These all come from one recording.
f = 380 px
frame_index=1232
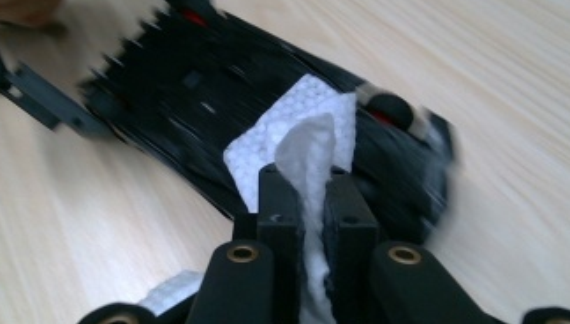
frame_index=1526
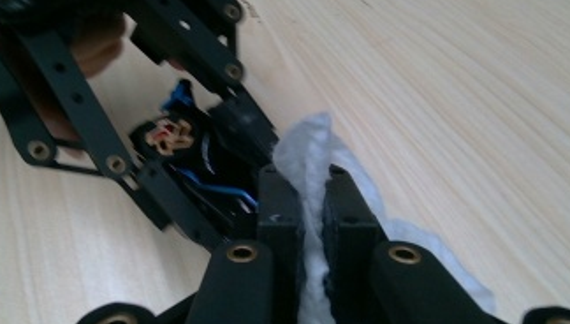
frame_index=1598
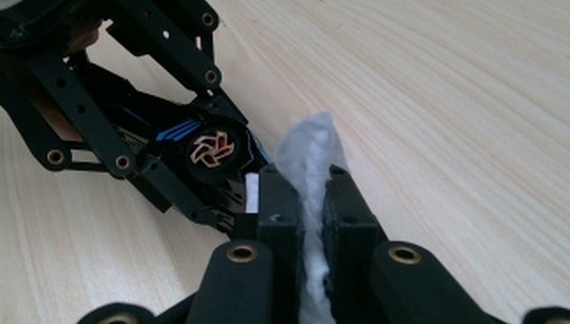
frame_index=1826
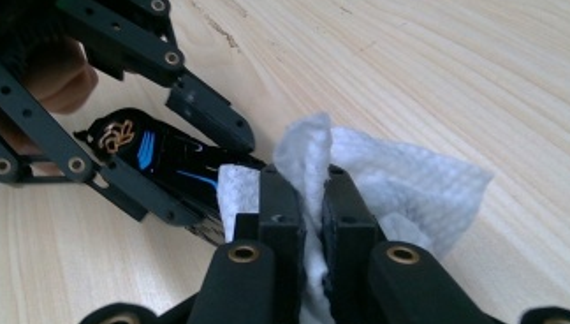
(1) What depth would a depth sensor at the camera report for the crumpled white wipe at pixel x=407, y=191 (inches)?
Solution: ~4 inches
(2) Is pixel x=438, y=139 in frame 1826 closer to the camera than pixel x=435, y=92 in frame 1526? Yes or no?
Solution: yes
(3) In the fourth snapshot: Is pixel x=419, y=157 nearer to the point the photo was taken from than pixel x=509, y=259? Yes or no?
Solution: yes
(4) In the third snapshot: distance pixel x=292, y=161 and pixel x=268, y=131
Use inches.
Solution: ~6 inches
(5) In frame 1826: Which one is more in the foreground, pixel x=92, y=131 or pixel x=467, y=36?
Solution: pixel x=92, y=131
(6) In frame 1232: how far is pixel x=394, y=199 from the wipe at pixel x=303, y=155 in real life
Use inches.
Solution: ~1 inch
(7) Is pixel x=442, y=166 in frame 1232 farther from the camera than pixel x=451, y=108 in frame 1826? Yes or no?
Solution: no
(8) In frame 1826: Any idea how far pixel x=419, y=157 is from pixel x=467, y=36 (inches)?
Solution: ~7 inches
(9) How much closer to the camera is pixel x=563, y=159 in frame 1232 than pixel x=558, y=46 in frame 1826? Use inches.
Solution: 3 inches
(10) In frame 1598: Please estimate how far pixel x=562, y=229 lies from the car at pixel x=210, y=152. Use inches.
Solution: ~6 inches
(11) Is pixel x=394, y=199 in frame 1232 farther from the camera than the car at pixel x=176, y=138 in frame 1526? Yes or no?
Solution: no
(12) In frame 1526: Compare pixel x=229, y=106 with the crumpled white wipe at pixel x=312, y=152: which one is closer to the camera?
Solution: the crumpled white wipe at pixel x=312, y=152
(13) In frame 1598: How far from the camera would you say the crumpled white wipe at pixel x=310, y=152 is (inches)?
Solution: ~4 inches
